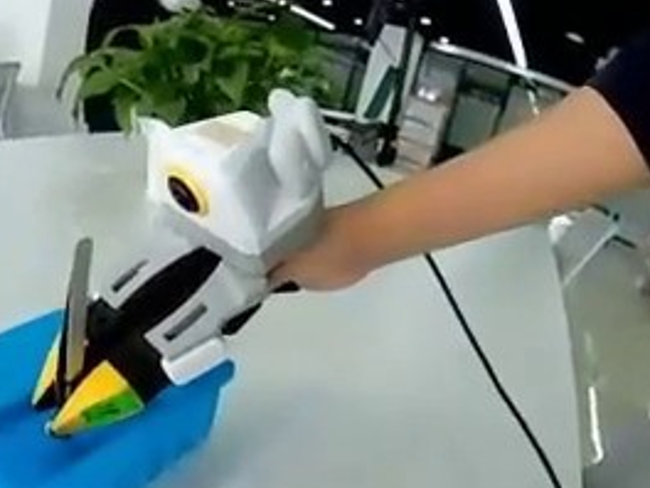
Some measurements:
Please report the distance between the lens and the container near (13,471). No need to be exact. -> 225 mm
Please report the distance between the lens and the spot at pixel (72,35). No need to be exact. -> 2840 mm
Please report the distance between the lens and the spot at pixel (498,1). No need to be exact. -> 4589 mm
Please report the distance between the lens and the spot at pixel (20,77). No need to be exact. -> 2782 mm
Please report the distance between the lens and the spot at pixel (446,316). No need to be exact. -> 632 mm
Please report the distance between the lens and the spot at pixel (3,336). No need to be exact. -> 262 mm
